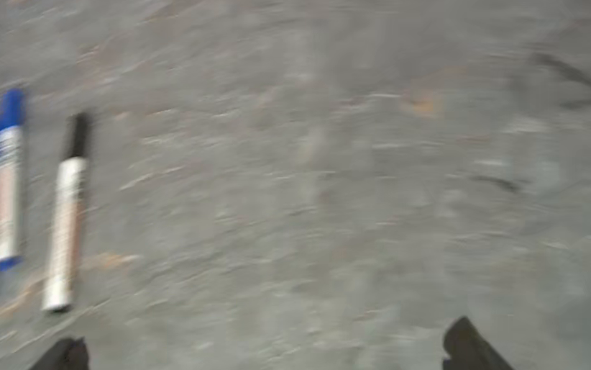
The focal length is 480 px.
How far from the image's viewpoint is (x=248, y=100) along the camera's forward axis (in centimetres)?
34.2

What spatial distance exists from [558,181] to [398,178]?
8.5 cm

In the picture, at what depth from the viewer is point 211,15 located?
0.363 meters

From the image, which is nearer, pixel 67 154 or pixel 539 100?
pixel 539 100

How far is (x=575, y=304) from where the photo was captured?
27.0cm

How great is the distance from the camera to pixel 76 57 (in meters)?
0.397

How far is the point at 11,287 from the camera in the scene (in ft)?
1.235

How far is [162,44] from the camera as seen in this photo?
37.3 cm

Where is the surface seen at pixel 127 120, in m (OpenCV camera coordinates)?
(-0.132, -0.049, 0.370)

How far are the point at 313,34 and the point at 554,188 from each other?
0.567 feet

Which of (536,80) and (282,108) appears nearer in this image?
(536,80)

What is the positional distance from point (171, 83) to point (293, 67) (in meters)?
0.100

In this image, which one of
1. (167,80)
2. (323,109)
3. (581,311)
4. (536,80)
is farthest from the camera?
(167,80)

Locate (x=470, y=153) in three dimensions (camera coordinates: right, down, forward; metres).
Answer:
(0.103, -0.020, 0.294)

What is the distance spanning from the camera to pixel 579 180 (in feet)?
0.908

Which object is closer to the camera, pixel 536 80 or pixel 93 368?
pixel 536 80

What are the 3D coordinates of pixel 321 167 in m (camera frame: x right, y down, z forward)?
(0.016, -0.013, 0.319)

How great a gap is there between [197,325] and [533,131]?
232 mm

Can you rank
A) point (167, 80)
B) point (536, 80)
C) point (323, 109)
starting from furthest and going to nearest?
1. point (167, 80)
2. point (323, 109)
3. point (536, 80)

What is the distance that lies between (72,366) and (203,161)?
0.851 feet

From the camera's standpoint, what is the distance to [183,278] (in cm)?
33.5

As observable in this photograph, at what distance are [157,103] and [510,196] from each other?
0.814ft

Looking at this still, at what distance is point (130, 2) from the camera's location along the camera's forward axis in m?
0.391
